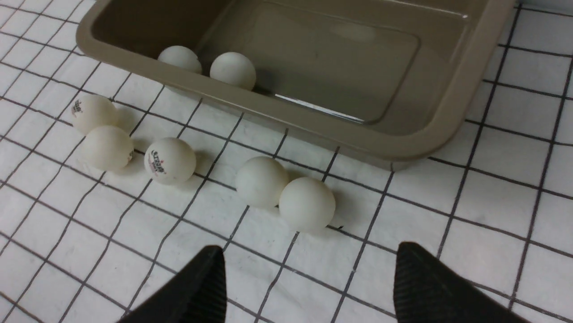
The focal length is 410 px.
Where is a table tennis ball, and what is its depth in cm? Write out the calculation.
Position in the image: (170, 155)
Edges: (144, 161), (195, 161)
Size in the image = 195 - 144 = 51 px
True size ≈ 3.9 cm
Depth = focal length * true size / size in the image = 410 * 3.9 / 51 = 31.4 cm
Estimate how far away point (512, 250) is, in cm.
26.3
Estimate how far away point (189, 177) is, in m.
0.338
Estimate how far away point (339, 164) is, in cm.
32.0
